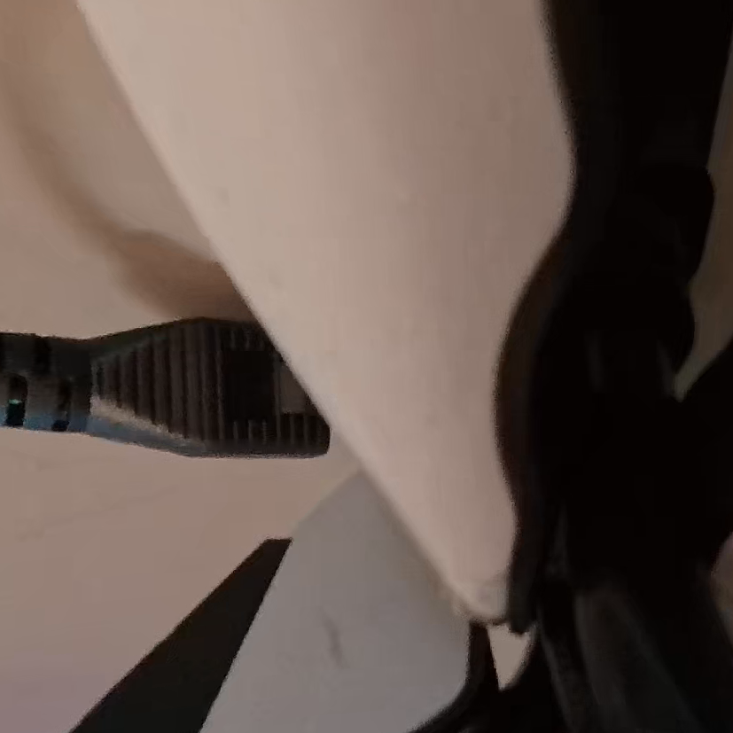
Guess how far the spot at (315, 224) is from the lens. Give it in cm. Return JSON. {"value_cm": 3.9}
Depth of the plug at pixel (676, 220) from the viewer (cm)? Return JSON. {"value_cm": 11.2}
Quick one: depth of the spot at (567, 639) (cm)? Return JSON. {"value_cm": 6.1}
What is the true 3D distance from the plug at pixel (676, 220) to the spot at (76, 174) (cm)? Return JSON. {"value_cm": 12.7}
